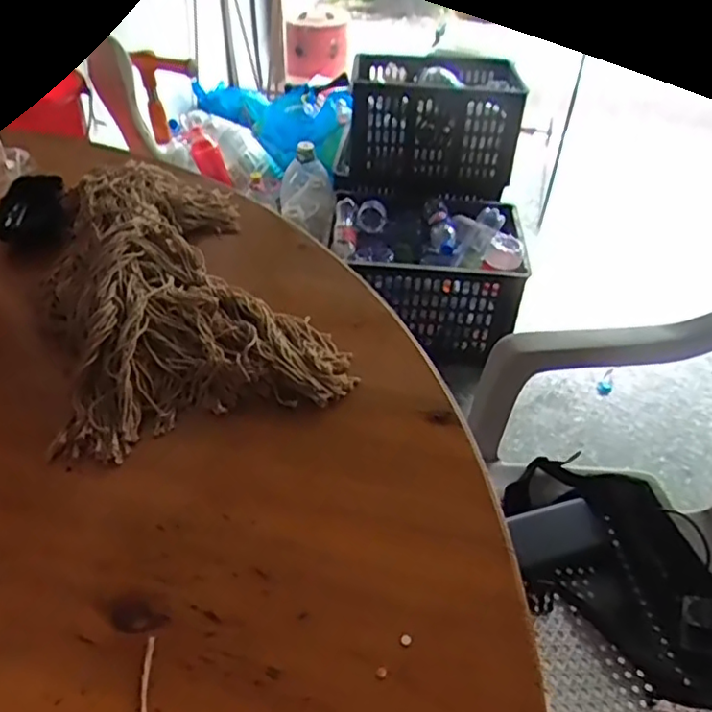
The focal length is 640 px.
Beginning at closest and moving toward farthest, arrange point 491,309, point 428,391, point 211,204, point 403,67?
point 428,391 < point 211,204 < point 491,309 < point 403,67

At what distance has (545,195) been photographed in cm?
199.0

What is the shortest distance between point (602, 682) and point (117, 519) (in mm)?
575

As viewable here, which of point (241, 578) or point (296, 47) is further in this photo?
point (296, 47)

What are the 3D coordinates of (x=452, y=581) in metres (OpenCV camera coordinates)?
(0.058, 0.135, 0.380)

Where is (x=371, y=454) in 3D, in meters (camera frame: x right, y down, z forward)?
(0.011, 0.070, 0.452)

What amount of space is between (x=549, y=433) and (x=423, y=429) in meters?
1.098

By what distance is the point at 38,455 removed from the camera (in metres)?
0.433

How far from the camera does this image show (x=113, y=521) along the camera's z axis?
39.9 cm

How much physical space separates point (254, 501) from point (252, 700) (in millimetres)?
122

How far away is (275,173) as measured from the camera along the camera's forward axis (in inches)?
77.74

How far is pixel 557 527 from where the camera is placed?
2.689 feet

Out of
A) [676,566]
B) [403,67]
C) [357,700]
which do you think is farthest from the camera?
[403,67]

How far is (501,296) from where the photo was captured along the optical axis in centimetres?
145.7

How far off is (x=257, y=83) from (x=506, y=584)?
2.397 metres

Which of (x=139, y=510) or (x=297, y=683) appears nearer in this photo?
(x=297, y=683)

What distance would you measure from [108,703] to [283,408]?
21.8cm

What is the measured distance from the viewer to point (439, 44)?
204.8cm

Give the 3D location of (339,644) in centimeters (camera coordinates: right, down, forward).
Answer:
(-0.9, 16.1, 35.5)

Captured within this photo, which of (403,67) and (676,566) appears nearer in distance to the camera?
(676,566)

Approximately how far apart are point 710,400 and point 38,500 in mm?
1625

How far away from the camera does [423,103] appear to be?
1495mm

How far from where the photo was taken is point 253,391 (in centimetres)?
48.3
